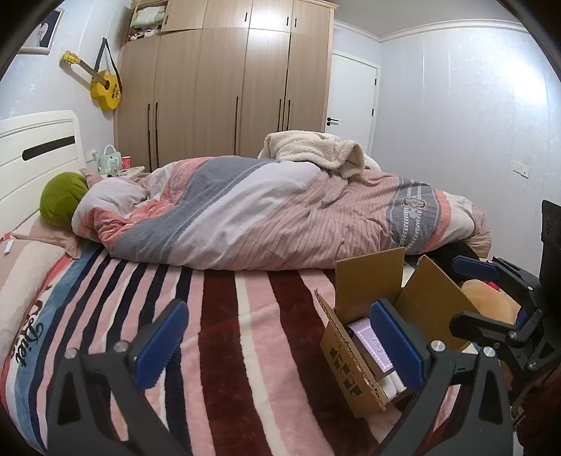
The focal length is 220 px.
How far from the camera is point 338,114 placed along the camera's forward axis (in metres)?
2.45

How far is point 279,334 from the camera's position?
1.152 ft

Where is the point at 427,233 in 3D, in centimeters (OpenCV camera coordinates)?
(41.9, -1.0, 50.4)

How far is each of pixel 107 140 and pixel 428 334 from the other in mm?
2379

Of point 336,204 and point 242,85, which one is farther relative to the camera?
point 242,85

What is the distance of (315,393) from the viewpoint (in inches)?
10.13

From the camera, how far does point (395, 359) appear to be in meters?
0.08

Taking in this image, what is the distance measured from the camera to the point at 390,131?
7.515ft

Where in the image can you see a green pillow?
(61, 200)

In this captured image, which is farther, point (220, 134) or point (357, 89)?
point (357, 89)

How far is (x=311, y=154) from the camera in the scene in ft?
2.48

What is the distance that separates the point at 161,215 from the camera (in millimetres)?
556

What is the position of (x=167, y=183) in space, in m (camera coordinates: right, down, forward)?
(-0.416, -0.199, 0.705)

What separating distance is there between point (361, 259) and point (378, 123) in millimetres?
3018

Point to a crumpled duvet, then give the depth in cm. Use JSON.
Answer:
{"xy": [266, 217], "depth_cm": 52.5}

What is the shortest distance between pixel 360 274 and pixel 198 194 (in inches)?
19.36

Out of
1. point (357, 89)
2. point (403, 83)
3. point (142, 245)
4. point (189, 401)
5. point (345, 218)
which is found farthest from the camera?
point (357, 89)

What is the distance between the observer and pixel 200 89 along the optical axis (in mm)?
1527

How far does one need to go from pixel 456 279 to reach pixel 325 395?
0.51 metres
